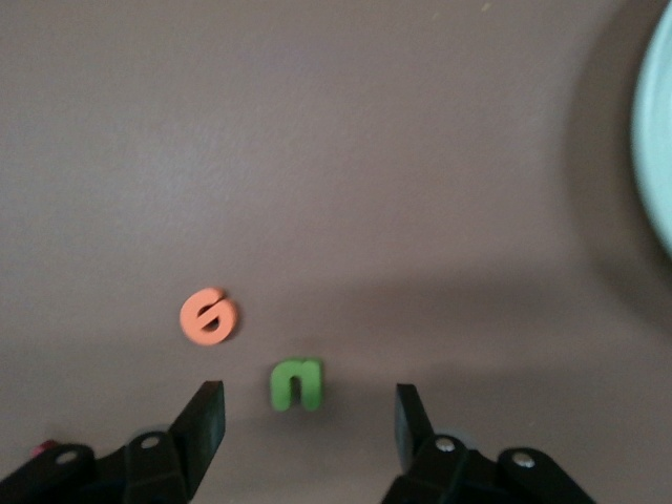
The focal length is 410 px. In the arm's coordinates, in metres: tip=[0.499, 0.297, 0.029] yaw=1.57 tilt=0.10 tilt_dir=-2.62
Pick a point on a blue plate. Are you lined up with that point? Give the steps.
Blue plate: pixel (652, 112)
Where the gripper would land: (318, 376)
Offset right in the picture ≈ 0.139 m
Offset up in the picture ≈ 0.114 m
Picture right, in the arm's axes = (cos(yaw), sin(yaw)) = (cos(1.57), sin(1.57)) = (0.001, 1.000)
Picture up, in the arm's axes = (-sin(yaw), cos(yaw)) = (-1.000, 0.001)
Move = offset right × picture right + offset up × picture up = 0.139 × (0.001, 1.000) + 0.114 × (-1.000, 0.001) = (-0.114, 0.139) m
New position = tip + move = (0.499, 0.297) + (-0.114, 0.139) = (0.385, 0.436) m
Distance to move = √((-0.114)² + 0.139²) = 0.180 m
Lined up (within 0.02 m)? 0.180 ≥ 0.02, so no
